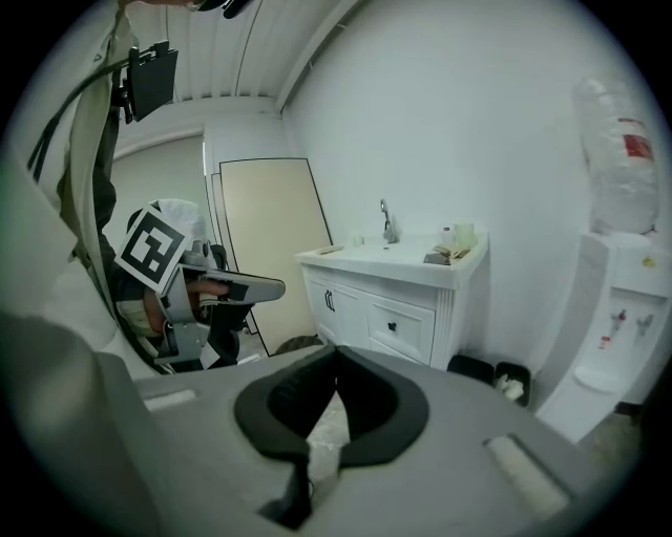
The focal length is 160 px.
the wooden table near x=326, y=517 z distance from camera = no wooden table in view
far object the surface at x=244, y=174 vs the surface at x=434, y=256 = the surface at x=244, y=174
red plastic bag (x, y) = no red plastic bag visible
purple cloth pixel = not visible
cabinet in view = yes
